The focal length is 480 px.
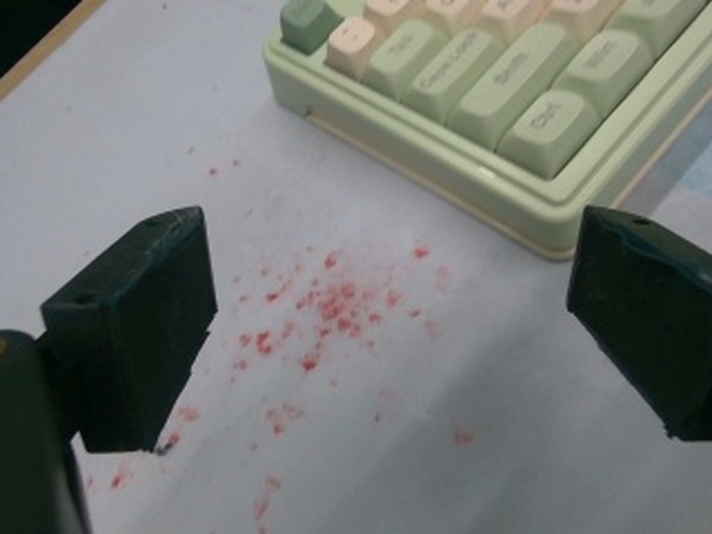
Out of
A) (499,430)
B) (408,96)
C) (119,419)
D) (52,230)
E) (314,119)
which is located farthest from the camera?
(52,230)

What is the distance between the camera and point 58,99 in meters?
0.308

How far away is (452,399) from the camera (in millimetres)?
131

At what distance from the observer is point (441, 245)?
0.506 feet

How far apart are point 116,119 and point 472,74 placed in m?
0.211

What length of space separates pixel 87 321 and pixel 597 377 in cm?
11.3

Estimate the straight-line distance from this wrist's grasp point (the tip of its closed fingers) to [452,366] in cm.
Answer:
4.7

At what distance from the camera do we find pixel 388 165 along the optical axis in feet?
0.576

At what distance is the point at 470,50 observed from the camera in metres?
0.145

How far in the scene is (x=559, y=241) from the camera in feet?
0.423

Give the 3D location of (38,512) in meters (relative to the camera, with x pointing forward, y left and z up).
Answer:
(0.046, 0.030, -0.023)

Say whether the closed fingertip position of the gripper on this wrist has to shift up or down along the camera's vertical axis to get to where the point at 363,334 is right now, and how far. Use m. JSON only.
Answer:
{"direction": "down", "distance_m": 0.026}

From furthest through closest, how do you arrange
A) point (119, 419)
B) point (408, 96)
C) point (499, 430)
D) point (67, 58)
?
point (67, 58), point (408, 96), point (499, 430), point (119, 419)

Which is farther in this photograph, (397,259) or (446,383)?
(397,259)

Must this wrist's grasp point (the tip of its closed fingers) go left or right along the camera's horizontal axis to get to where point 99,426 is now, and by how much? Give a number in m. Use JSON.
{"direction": "left", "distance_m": 0.046}

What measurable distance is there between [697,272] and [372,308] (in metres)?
0.096

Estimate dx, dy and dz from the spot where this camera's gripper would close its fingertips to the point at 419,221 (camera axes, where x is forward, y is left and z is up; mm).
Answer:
(54, -14, 11)

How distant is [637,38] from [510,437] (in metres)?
0.109

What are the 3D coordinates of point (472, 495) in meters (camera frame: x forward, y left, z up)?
(0.119, -0.029, -0.057)

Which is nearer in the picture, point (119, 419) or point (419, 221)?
point (119, 419)

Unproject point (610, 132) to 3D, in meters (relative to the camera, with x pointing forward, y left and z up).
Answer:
(0.124, -0.067, 0.035)

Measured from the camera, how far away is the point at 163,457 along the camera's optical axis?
0.521 feet

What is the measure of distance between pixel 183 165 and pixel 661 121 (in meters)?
0.191

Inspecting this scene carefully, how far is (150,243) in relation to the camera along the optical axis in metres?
0.086

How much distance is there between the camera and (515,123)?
0.438 ft

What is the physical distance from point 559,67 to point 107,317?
131 millimetres
